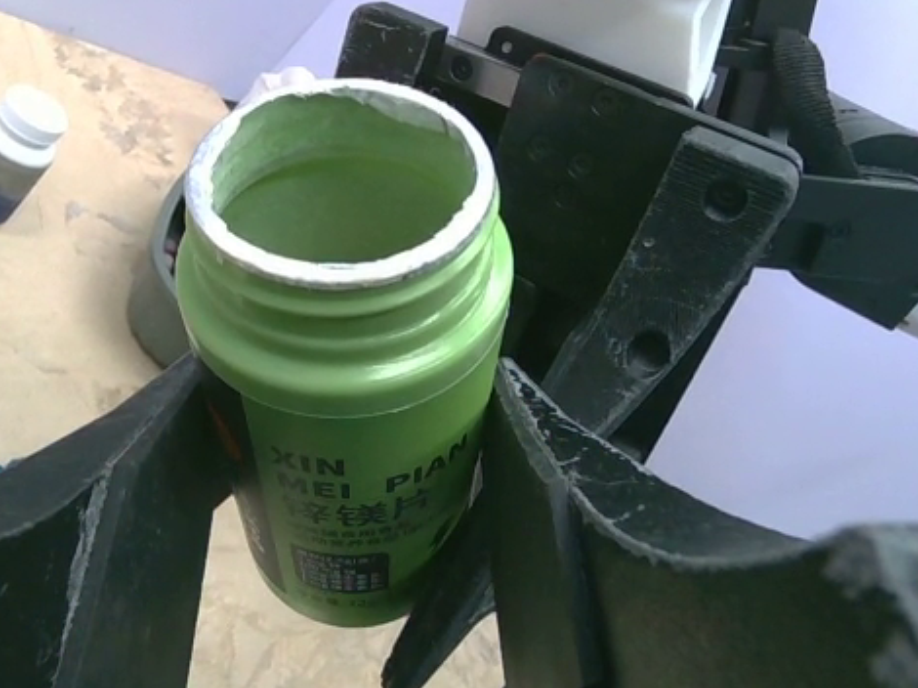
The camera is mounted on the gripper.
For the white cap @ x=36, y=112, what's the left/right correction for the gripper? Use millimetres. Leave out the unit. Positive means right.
-208

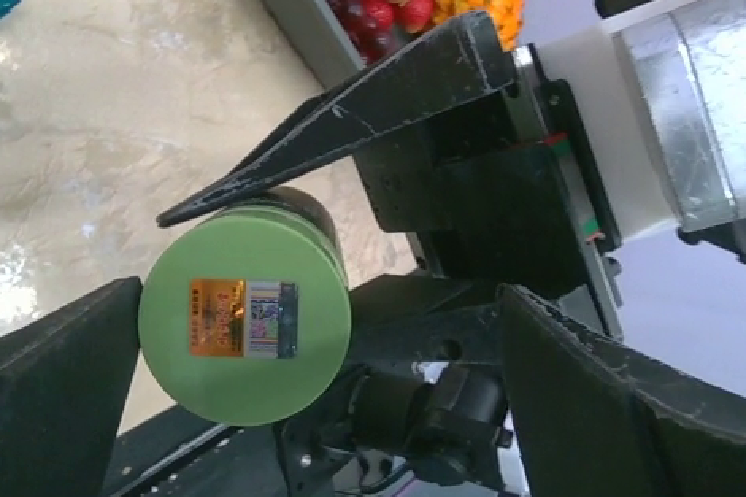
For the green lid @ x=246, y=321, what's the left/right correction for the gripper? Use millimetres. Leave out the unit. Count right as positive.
-16

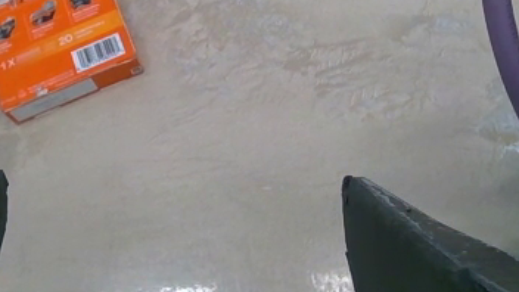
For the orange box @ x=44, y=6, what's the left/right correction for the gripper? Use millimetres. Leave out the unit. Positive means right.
-106

